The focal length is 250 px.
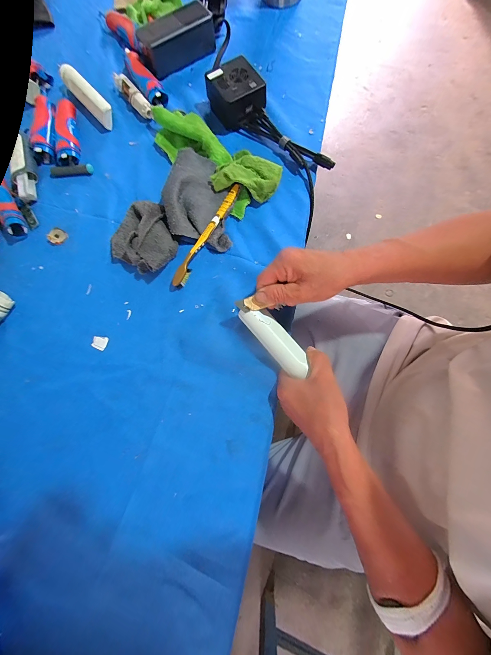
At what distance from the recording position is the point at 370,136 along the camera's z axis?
3.741 ft

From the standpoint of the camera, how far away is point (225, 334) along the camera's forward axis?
353mm

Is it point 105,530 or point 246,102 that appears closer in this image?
point 105,530

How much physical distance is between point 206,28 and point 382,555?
0.788 m

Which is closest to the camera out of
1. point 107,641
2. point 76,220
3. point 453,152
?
point 107,641

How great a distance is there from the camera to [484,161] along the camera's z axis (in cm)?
107.6

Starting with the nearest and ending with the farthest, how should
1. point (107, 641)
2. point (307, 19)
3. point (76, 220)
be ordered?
point (107, 641) → point (76, 220) → point (307, 19)

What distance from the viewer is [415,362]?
1.236ft

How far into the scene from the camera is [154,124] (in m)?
0.436

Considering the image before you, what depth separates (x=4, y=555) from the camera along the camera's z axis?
0.309m

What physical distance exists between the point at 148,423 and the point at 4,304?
0.877ft

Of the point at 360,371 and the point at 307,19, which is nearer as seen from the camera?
the point at 360,371

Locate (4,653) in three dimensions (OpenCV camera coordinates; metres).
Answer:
(-0.271, 0.367, 0.285)

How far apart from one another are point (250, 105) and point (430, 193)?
103.0 cm

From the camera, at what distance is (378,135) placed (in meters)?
1.135

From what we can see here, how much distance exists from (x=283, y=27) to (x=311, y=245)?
2.165 feet

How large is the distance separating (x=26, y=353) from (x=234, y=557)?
38.7 cm

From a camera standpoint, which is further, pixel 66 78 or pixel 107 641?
pixel 66 78

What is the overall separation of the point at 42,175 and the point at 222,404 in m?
0.472

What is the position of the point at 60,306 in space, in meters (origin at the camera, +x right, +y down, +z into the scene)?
(-0.275, -0.032, 0.376)

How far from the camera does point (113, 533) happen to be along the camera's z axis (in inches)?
12.16

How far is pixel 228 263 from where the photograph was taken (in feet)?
1.247

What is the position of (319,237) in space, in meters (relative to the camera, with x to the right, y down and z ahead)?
(0.311, -0.379, 1.068)
